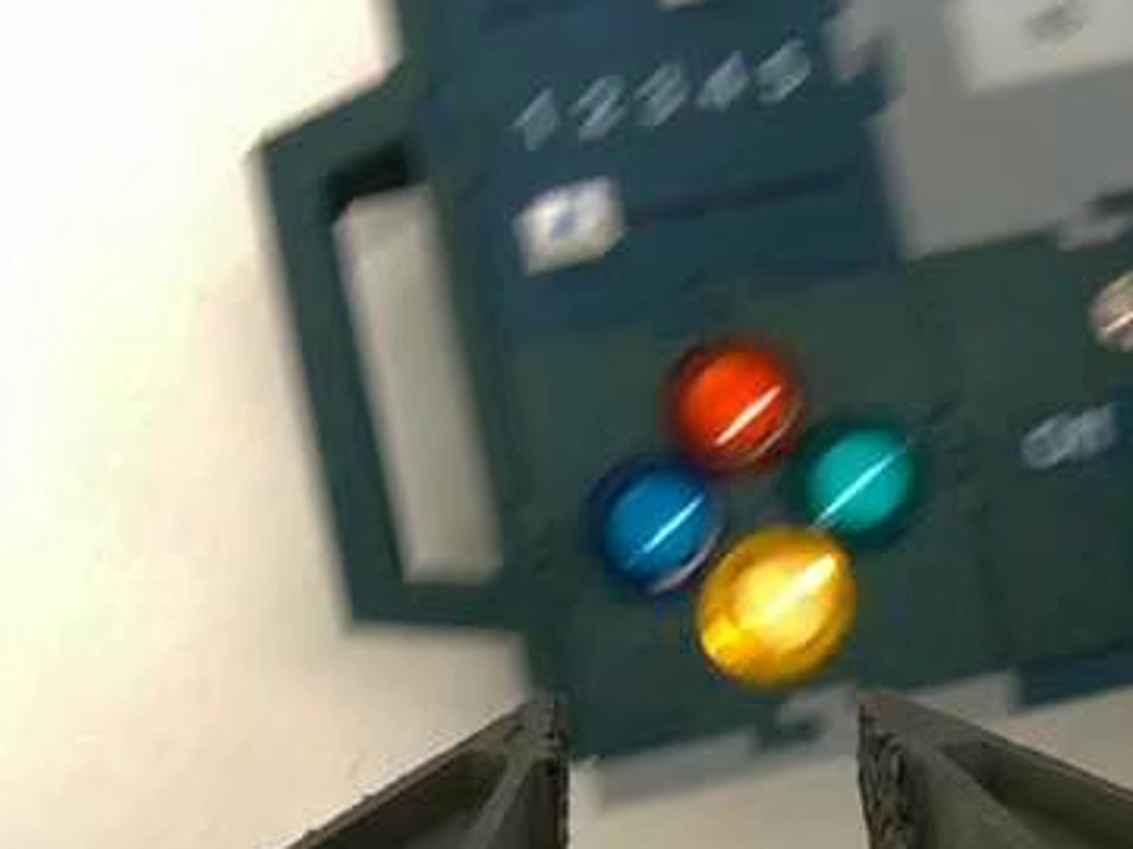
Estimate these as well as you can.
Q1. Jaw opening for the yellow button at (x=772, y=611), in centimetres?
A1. about 3.5 centimetres

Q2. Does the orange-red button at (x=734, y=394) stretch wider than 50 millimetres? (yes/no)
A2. no

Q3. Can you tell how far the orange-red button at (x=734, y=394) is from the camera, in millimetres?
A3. about 312 millimetres

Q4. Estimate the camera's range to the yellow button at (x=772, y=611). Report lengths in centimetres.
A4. about 30.9 centimetres

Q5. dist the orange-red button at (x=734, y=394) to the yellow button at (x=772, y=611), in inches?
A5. about 2.0 inches

